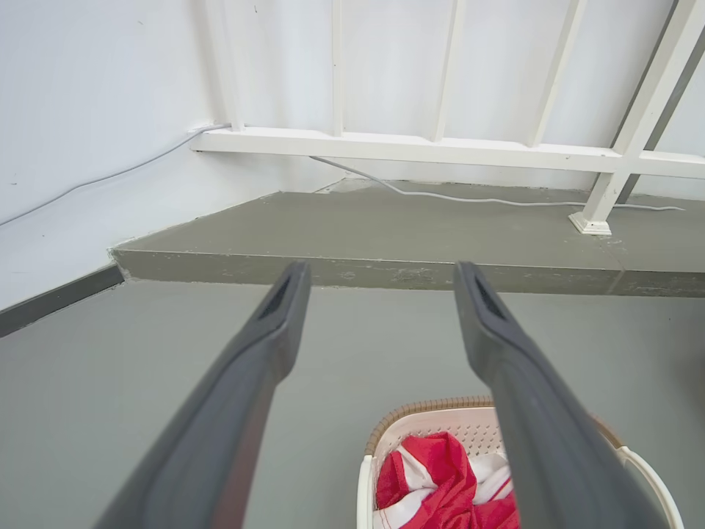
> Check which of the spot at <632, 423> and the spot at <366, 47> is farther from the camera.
spot at <366, 47>
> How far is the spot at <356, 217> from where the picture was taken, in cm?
80.4
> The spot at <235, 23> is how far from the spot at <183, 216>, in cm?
38.3
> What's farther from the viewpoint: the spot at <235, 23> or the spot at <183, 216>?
spot at <183, 216>
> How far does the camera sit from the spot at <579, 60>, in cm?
76.9
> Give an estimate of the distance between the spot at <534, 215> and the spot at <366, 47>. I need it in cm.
55.5
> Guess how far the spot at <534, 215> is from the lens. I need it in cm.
83.6
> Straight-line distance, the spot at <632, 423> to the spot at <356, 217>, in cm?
61.7
